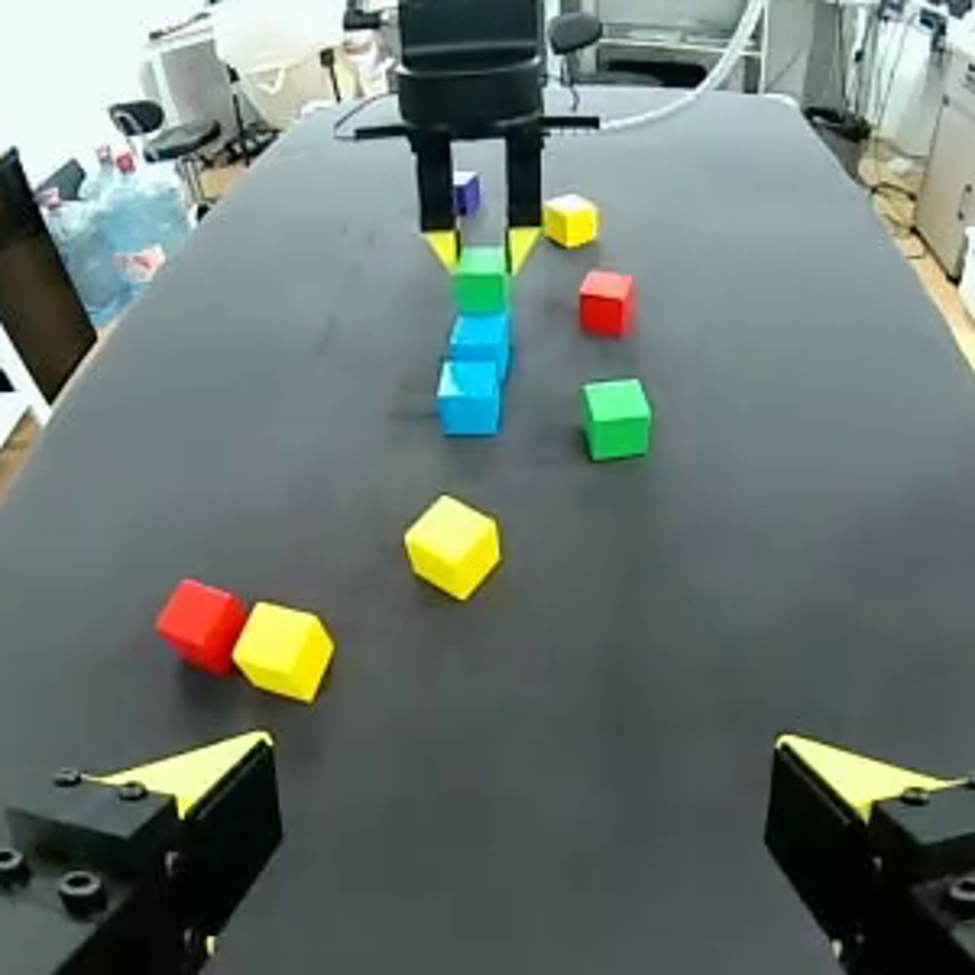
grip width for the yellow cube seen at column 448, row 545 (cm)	4.0
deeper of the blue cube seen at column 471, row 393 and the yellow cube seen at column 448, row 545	blue cube
